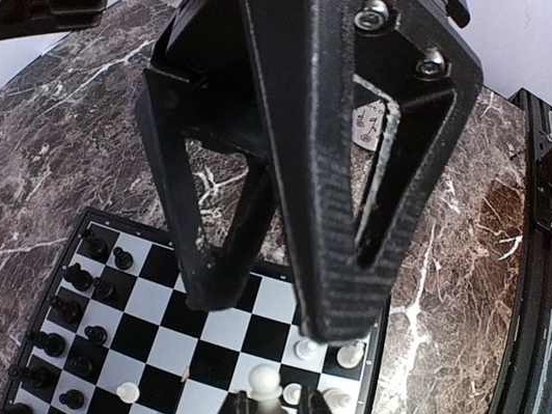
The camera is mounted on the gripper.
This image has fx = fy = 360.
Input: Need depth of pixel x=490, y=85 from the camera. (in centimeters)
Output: Close to 56.1 centimeters.
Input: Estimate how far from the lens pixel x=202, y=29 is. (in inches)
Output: Somewhere near 3.6 inches.
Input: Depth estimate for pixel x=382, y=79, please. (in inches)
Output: Around 3.1 inches.
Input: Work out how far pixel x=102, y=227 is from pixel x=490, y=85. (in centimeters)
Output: Estimated: 66.6 centimeters.
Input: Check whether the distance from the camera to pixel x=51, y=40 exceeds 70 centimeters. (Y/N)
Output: N
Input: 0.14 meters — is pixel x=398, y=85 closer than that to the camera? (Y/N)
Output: Y
